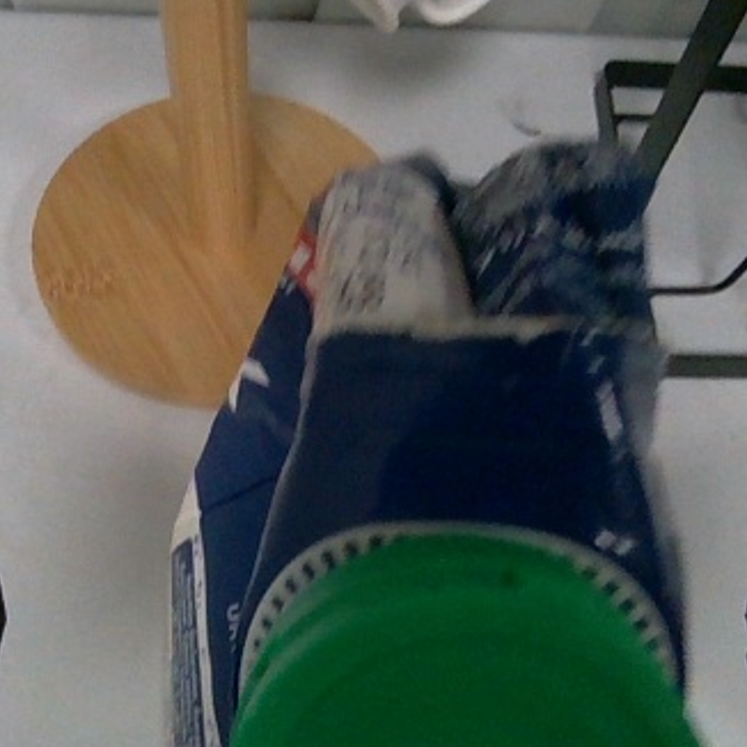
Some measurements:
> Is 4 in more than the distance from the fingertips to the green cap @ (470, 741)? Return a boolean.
true
